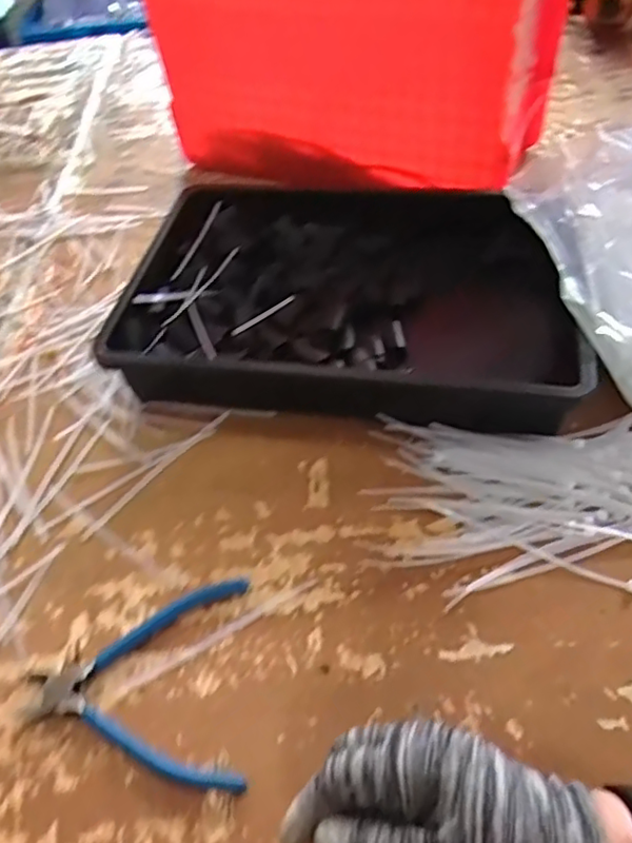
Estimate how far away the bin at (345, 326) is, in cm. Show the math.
Opposite edges: (97, 336), (597, 361)
Physical span across the line of sight ≈ 43.4 cm
Span in pixels = √((597 − 97)² + (361 − 336)²) = 501 px
Focal length ≈ 640 px
Distance from the camera = focal length × physical span / span in pixels = 640 × 43.4 / 501 = 55.4 cm
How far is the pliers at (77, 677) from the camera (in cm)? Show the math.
Opposite edges: (28, 716), (248, 581)
Physical span across the line of sight ≈ 15.7 cm
Span in pixels = √((248 − 28)² + (716 − 581)²) = 258 px
Distance from the camera = focal length × physical span / span in pixels = 640 × 15.7 / 258 = 38.9 cm
